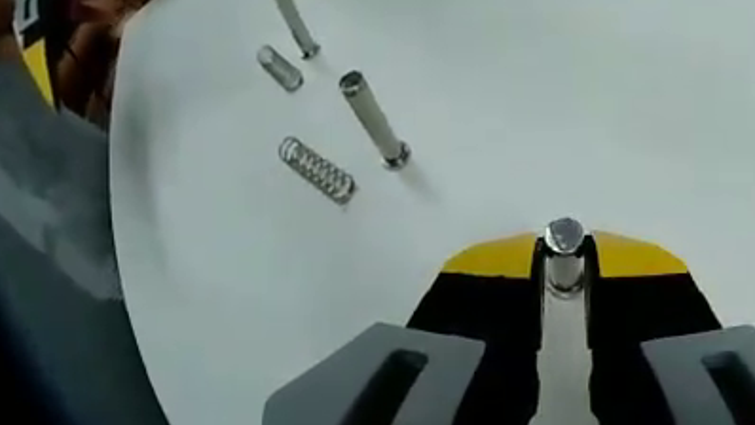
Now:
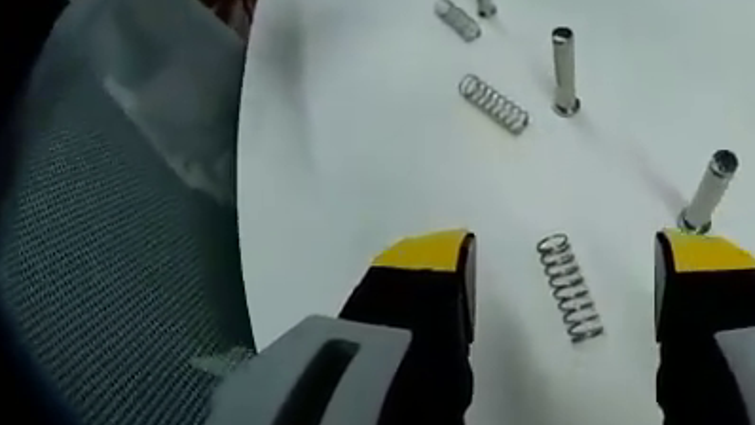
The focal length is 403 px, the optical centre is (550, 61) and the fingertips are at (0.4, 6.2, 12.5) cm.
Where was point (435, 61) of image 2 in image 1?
[261, 123]
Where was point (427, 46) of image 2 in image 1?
[254, 105]
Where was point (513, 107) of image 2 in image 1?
[336, 170]
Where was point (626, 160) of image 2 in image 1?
[471, 211]
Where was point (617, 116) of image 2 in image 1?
[455, 152]
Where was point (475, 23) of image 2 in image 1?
[296, 70]
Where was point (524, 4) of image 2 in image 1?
[349, 33]
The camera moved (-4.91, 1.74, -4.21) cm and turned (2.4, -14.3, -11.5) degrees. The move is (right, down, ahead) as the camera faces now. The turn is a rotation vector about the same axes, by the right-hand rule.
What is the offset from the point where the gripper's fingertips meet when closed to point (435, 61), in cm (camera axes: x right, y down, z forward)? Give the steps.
In image 1: (261, 123)
Lens distortion: too large to triangulate
Estimated depth ≈ 28.8 cm
Right of the camera ≈ -8.5 cm
Down from the camera ≈ 0.0 cm
Offset = (right, down, depth) - fingertips = (-8.5, 0.0, 28.8) - (0.4, 6.2, 12.5) = (-8.9, -6.2, 16.3) cm
Between the fingers? no
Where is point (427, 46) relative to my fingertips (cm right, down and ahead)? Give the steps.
In image 1: (254, 105)
Lens distortion: too large to triangulate
Estimated depth ≈ 30.4 cm
Right of the camera ≈ -9.6 cm
Down from the camera ≈ -1.2 cm
Offset = (right, down, depth) - fingertips = (-9.6, -1.2, 30.4) - (0.4, 6.2, 12.5) = (-10.0, -7.4, 17.9) cm
Between the fingers? no
